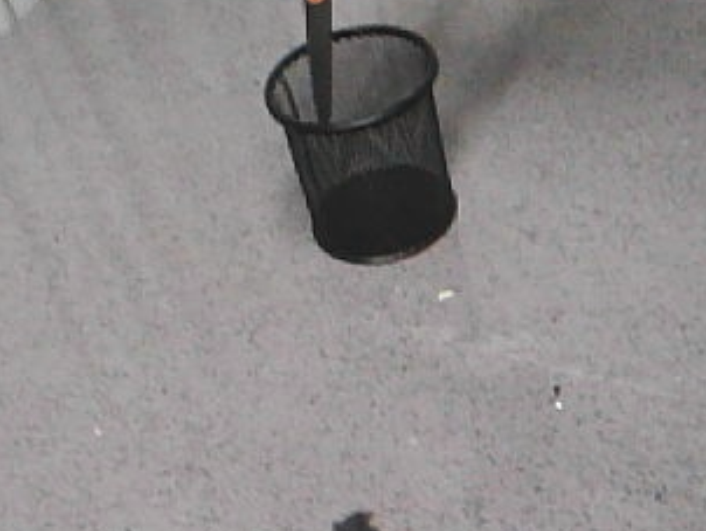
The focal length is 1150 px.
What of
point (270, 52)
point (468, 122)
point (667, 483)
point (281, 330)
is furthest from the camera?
point (270, 52)

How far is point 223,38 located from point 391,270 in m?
0.286

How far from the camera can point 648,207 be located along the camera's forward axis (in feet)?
2.001

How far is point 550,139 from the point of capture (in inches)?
26.19

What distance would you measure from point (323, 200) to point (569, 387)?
16.0 centimetres

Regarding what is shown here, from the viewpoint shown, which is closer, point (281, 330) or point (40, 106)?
point (281, 330)

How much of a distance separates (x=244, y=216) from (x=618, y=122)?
0.220 m

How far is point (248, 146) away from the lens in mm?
720

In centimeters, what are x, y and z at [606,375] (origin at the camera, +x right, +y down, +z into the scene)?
(11.6, 5.1, 53.3)

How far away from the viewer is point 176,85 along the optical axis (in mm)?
788

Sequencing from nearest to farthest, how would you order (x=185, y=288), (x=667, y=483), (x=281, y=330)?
(x=667, y=483) < (x=281, y=330) < (x=185, y=288)

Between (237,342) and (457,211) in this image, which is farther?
(457,211)

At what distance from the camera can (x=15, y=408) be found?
593 millimetres

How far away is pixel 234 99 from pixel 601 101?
0.238 meters

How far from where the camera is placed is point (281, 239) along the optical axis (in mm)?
648

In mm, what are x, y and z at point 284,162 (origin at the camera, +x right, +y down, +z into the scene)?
(-42, -63, 701)

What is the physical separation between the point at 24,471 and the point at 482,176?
0.294m

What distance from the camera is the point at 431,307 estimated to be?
0.587 metres

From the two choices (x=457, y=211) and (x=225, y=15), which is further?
(x=225, y=15)

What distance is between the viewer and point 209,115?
0.752 meters

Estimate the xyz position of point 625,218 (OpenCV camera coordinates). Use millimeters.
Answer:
(141, -24, 606)

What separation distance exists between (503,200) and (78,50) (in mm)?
377

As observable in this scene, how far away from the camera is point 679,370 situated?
0.527 metres
